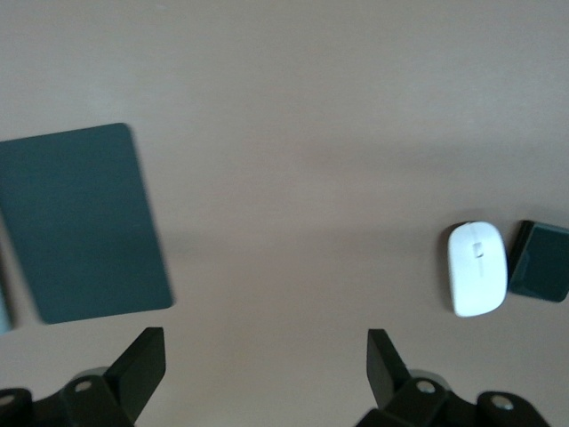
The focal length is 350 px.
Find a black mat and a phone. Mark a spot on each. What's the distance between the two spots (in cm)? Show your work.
Black mat: pixel (84, 221), depth ≈ 36.6 cm
Phone: pixel (540, 272), depth ≈ 38.5 cm
Difference in the image plane ≈ 50.6 cm
Depth difference = 38.5 - 36.6 = 1.9 cm
Distance = √(difference in the image plane² + depth difference²) = √(50.6² + 1.9²) = 50.6 cm
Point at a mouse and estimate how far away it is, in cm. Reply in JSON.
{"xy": [476, 267], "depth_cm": 36.8}
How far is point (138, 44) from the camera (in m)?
0.327
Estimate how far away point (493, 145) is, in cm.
35.8
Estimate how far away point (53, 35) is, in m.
0.323
